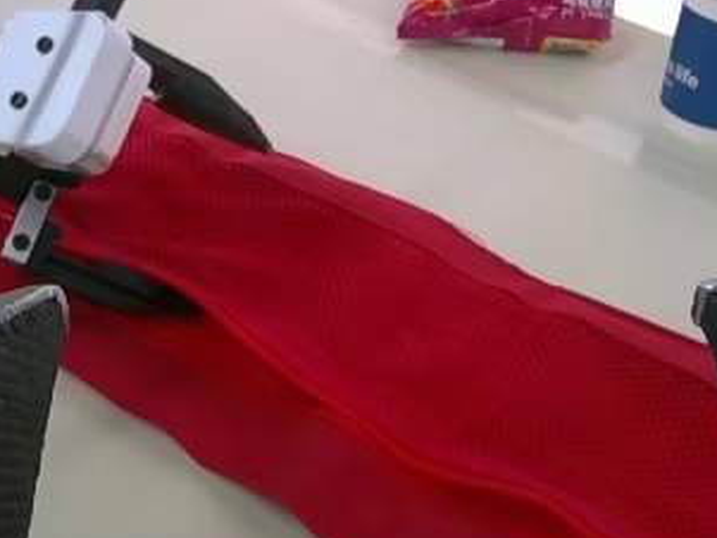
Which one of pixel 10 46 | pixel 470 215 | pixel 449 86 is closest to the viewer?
pixel 10 46

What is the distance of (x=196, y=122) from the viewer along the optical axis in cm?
39.2

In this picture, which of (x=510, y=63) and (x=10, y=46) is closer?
(x=10, y=46)

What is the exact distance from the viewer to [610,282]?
0.417 m

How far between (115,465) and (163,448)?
17mm

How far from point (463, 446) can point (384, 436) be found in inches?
1.04

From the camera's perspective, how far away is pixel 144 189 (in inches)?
16.20

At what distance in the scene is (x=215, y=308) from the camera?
1.128ft

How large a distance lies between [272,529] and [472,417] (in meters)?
0.080

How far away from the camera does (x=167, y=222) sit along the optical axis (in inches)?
15.57

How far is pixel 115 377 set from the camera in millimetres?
330

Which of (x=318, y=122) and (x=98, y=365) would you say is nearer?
(x=98, y=365)

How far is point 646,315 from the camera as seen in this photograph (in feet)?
1.310

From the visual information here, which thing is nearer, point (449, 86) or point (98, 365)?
point (98, 365)

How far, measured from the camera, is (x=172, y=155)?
0.428 metres

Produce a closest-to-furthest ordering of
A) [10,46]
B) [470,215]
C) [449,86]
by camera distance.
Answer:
[10,46]
[470,215]
[449,86]

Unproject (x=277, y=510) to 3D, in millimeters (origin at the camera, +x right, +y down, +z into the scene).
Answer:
(-26, 77, 297)

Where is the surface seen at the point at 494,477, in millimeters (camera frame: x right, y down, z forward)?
(43, 67, 302)

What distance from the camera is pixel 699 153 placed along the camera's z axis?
1.780ft

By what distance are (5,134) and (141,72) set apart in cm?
4.7

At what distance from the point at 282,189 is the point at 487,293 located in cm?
10.4

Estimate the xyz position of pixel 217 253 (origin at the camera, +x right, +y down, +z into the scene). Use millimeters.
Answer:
(-58, -7, 382)

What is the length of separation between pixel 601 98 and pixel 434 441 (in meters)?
0.340
